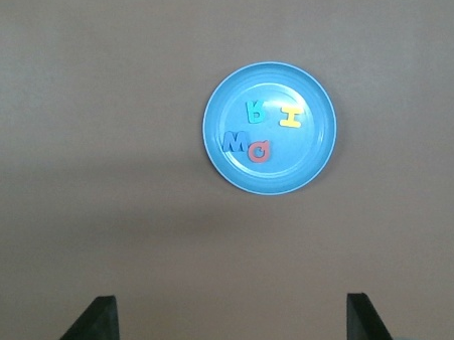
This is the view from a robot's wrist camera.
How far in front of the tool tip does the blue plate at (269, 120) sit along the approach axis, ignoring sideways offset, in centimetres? Close to 44.2 cm.
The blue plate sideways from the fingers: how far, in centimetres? Should be 3.1 cm to the right.
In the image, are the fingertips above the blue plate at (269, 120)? No.
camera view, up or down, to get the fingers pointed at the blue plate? Head up to aim at the blue plate.
